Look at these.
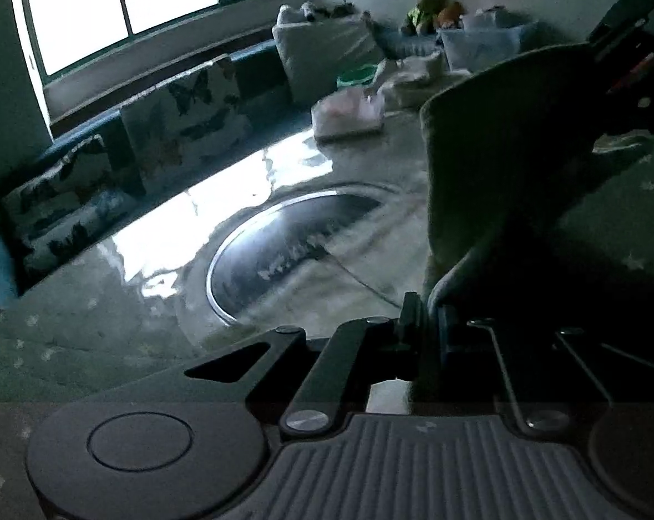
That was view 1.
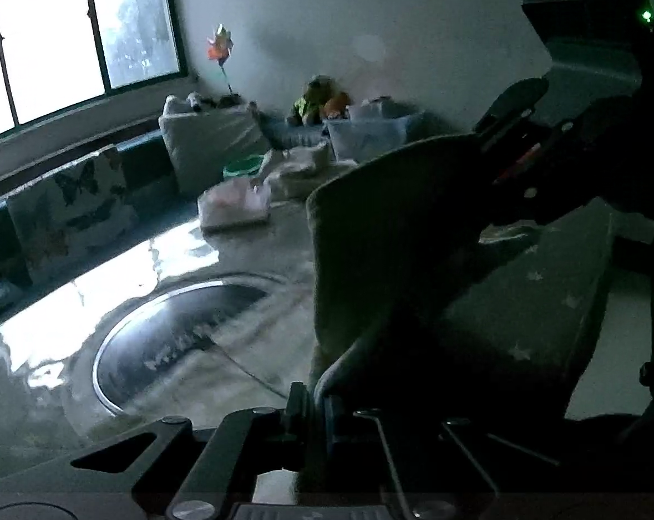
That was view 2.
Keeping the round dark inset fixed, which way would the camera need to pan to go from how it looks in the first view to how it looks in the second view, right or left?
right
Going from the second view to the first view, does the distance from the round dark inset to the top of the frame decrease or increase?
decrease
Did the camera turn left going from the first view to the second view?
no
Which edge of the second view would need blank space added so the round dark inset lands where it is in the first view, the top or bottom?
bottom
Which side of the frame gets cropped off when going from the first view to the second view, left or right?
left
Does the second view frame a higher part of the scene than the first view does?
yes
